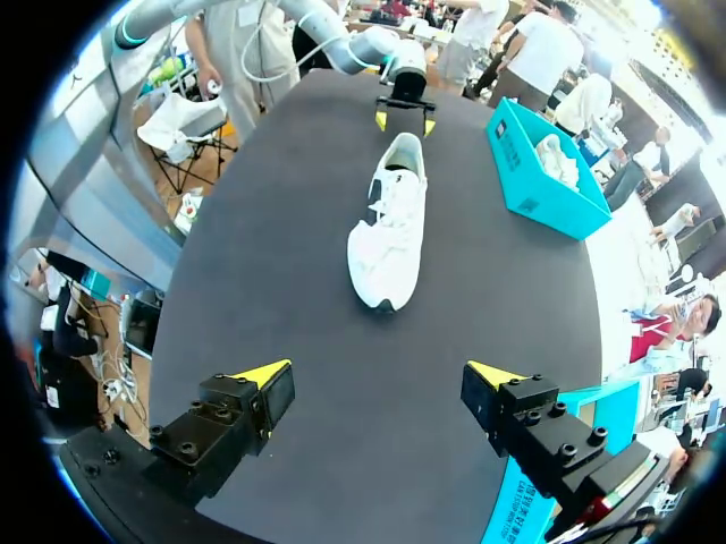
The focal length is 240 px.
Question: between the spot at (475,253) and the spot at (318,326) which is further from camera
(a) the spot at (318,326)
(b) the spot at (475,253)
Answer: b

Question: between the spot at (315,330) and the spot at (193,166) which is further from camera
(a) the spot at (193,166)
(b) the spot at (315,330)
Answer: a

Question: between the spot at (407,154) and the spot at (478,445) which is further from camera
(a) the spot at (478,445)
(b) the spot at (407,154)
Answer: b

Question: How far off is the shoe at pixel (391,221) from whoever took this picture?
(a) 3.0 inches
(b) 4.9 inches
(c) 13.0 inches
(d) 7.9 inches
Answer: c

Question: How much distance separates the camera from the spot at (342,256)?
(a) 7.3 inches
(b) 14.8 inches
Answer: b

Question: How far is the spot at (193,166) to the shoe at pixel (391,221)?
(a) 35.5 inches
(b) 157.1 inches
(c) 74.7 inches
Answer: c

